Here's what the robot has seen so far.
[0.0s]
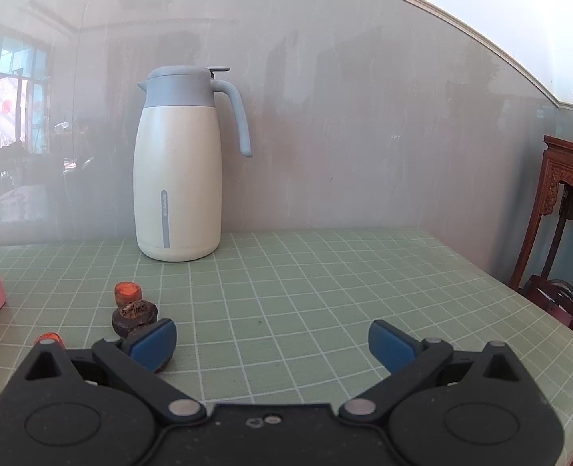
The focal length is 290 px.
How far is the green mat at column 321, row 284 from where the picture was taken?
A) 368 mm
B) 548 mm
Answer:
A) 368 mm
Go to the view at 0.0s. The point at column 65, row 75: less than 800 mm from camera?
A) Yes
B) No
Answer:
A) Yes
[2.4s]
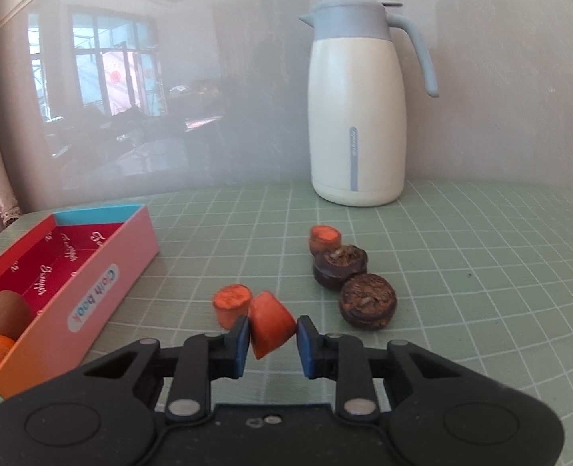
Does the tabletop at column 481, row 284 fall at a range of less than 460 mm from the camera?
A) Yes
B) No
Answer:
A) Yes
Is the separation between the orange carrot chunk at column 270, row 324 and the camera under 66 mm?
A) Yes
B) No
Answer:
B) No
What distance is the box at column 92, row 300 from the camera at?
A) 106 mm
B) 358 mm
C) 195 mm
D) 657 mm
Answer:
C) 195 mm
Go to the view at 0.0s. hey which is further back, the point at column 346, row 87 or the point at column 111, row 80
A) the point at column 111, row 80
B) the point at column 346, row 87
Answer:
B) the point at column 346, row 87
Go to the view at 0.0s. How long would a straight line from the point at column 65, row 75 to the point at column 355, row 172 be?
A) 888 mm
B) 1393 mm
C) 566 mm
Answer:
C) 566 mm
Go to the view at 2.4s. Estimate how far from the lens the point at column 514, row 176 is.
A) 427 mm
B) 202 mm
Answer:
A) 427 mm
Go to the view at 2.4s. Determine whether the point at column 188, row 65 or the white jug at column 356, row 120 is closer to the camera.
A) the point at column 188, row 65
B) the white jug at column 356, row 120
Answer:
B) the white jug at column 356, row 120
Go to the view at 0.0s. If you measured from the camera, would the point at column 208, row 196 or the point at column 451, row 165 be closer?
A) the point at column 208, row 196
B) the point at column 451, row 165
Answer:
A) the point at column 208, row 196
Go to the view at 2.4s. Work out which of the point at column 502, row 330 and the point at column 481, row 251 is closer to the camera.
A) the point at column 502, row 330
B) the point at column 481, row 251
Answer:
A) the point at column 502, row 330
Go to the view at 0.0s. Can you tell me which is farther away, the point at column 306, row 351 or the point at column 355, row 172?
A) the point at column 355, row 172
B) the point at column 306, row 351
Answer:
A) the point at column 355, row 172
